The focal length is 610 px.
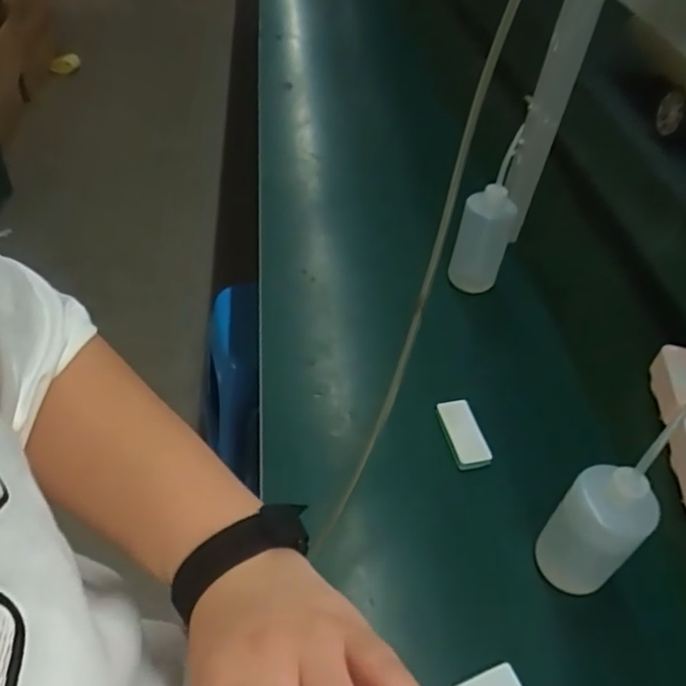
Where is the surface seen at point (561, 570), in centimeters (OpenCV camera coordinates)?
(21.8, 22.8, 61.0)

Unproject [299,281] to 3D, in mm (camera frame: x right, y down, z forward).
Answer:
(-69, -99, 974)

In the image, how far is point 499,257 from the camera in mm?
869

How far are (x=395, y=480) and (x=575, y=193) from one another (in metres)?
0.675

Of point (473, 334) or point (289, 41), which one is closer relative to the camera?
point (473, 334)

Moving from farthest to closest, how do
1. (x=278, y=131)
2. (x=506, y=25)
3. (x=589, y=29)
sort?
(x=278, y=131) > (x=589, y=29) > (x=506, y=25)

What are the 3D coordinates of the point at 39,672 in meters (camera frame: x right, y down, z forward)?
(-0.087, 0.095, 0.175)

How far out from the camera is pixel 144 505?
338 millimetres

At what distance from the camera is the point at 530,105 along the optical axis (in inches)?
33.45

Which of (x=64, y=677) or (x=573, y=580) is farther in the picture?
(x=573, y=580)

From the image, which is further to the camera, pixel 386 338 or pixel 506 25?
pixel 386 338

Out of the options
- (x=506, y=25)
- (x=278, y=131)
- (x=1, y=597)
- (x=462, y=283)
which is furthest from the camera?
(x=278, y=131)

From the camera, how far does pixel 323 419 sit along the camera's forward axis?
30.36 inches

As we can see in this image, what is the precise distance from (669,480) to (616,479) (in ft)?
0.922

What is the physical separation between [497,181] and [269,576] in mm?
676

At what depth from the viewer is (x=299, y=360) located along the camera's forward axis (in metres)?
0.845

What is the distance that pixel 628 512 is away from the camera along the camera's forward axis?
1.748 feet

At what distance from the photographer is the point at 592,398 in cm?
79.7

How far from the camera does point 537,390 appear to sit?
31.61 inches

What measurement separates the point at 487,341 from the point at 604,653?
37.7 cm

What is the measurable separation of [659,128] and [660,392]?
29.46 inches

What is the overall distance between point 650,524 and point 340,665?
0.404 metres

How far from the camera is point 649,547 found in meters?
0.693
